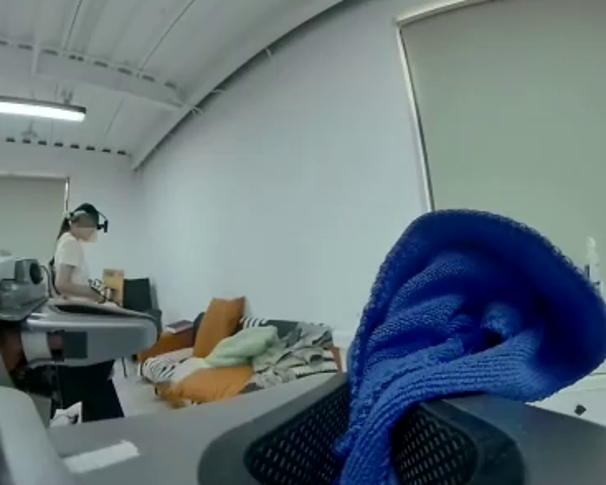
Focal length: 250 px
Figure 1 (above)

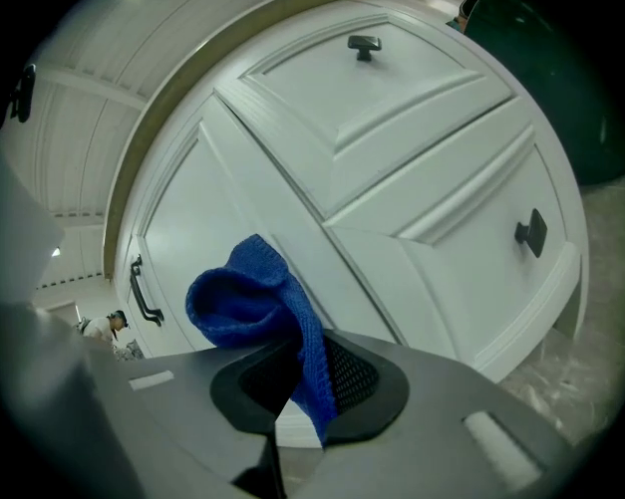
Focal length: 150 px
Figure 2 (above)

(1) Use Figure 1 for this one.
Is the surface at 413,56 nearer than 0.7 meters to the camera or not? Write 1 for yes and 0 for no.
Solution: 0
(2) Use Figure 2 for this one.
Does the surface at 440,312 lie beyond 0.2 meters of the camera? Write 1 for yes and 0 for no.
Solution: 0
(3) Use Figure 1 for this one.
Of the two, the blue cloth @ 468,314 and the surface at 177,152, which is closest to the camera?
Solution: blue cloth @ 468,314
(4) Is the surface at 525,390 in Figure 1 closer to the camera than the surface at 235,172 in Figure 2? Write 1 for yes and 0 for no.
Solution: 1
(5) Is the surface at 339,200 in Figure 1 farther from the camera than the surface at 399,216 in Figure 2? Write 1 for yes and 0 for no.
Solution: 1
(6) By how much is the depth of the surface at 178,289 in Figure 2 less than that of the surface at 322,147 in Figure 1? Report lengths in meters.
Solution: 1.31
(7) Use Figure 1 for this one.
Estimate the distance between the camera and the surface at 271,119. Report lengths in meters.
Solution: 1.74
